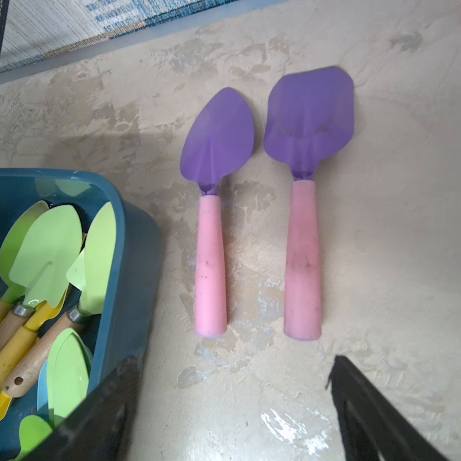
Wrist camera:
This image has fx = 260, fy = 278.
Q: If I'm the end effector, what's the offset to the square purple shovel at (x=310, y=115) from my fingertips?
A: right 0.054 m, then up 0.072 m, then forward 0.146 m
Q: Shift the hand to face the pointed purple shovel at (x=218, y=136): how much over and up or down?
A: left 0.017 m, then up 0.055 m
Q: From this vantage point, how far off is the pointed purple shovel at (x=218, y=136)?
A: 0.221 m
